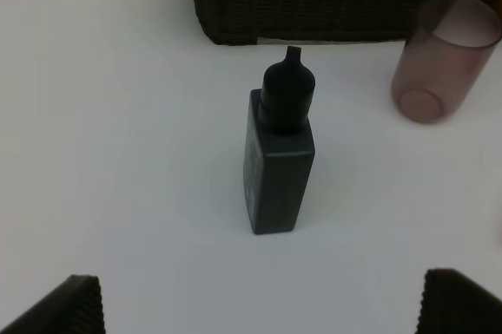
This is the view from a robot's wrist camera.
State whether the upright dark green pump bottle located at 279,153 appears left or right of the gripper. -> right
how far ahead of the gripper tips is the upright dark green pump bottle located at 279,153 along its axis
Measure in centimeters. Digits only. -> 20.2
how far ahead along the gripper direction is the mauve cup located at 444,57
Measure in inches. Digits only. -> 12.7
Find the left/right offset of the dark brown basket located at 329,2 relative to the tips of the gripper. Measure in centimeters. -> right: 7.7
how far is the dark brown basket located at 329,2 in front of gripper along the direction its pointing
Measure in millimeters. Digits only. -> 413
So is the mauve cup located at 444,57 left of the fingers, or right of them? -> right
